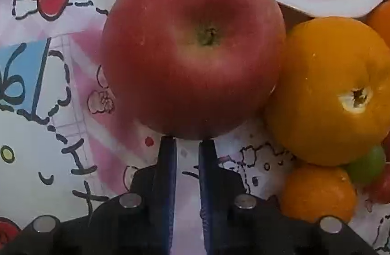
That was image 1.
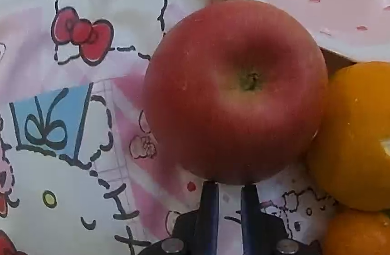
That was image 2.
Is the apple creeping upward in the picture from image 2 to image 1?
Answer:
yes
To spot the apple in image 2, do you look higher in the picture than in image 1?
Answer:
no
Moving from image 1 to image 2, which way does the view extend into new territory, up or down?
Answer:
up
